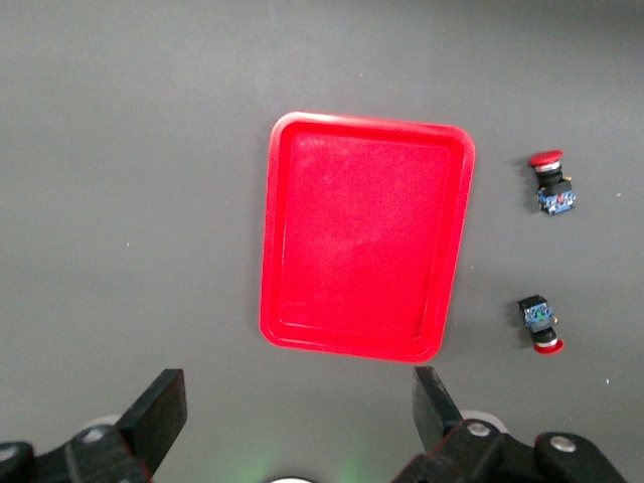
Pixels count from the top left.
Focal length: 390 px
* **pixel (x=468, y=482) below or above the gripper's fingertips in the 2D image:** Below
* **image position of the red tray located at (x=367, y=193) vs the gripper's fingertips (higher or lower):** Higher
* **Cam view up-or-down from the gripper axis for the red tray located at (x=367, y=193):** Up
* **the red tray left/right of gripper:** Right
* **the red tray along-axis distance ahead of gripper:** 385mm
